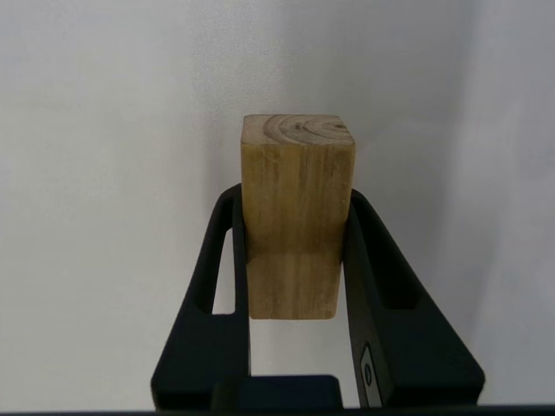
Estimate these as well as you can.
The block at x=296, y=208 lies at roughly 4.2 in from the camera.
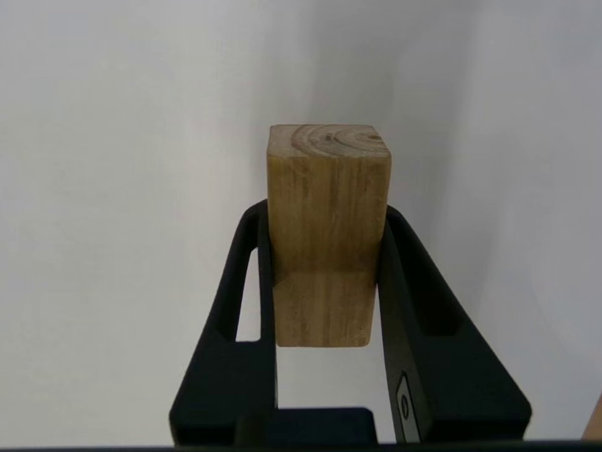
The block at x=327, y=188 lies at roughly 4.0 in from the camera.
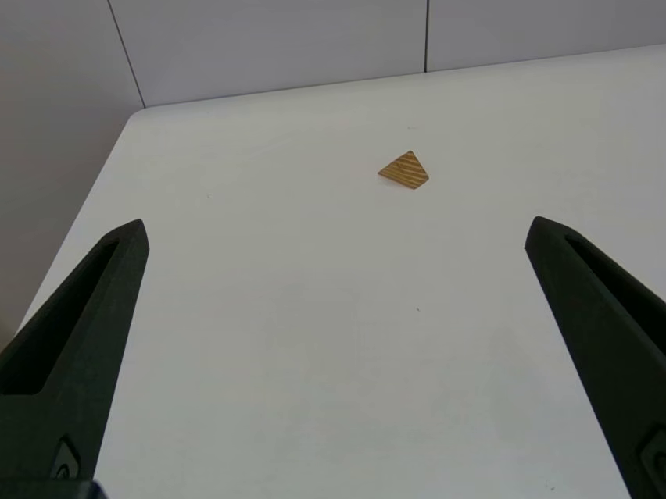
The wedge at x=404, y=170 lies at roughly 20.6 in from the camera.
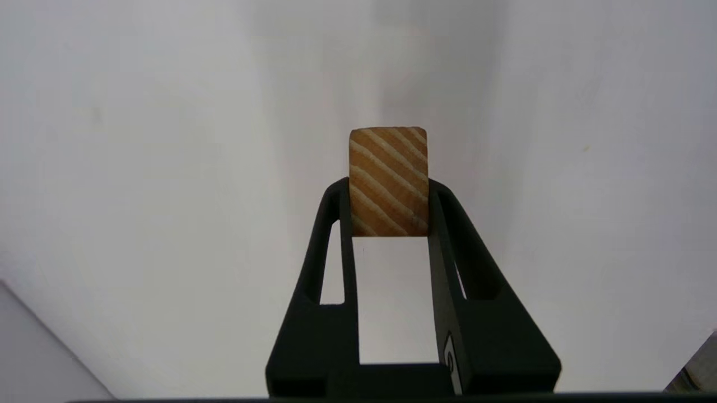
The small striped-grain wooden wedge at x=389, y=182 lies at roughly 4.6 in from the camera.
